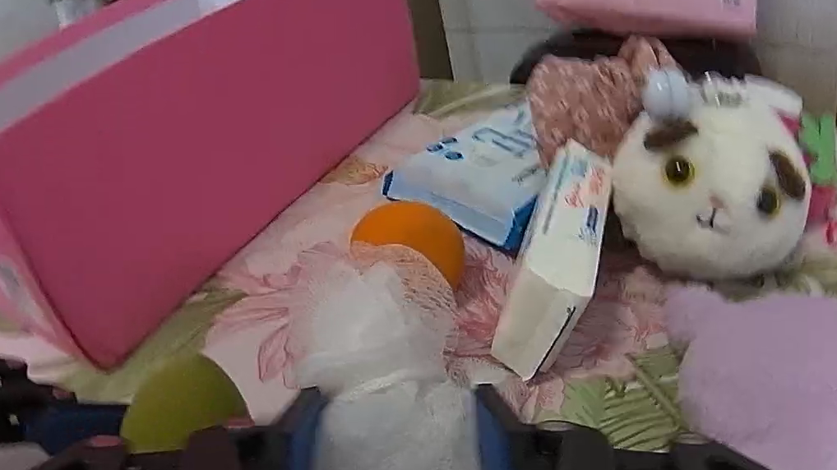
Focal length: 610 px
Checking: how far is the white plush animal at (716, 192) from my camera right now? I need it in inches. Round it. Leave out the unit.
7
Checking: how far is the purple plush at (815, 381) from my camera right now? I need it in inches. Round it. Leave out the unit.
5
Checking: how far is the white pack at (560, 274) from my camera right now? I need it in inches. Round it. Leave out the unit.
7
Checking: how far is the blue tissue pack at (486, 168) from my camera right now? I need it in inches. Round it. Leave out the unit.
11
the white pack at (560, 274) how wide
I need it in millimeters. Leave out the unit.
24
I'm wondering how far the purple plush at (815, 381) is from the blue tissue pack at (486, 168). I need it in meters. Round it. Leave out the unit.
0.17
